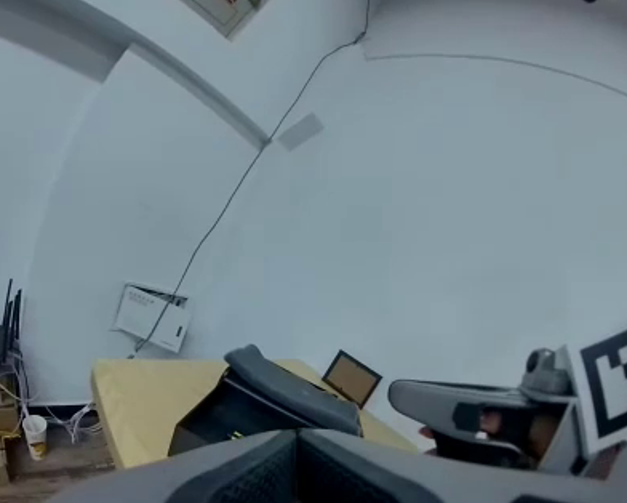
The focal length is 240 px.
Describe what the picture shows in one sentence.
A tilted wide-angle view shows pale walls with a dark cable running down them, a yellowish table holding a black bag-like object and a small dark-framed item, and a hand holding a grey device with a black-and-white marker.
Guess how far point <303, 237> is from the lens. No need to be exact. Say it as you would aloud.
eight hundred ninety-nine millimetres
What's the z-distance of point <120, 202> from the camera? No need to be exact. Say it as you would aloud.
six hundred ninety-four millimetres
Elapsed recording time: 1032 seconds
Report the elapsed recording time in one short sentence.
The elapsed recording time is 1032 seconds.
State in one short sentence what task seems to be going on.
A hand-held gripper seems to be in use near a table with a black case or bag on it, though the exact task isn't clear.
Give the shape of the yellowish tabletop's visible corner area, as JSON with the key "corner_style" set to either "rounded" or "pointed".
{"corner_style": "rounded"}
